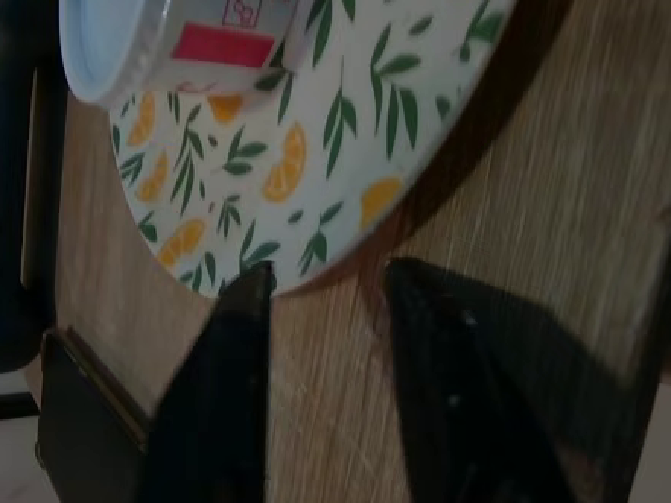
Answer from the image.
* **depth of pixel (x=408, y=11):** 10 centimeters
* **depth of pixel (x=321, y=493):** 13 centimeters
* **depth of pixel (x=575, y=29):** 9 centimeters
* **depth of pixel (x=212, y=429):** 7 centimeters
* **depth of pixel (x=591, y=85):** 9 centimeters
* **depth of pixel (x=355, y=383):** 12 centimeters
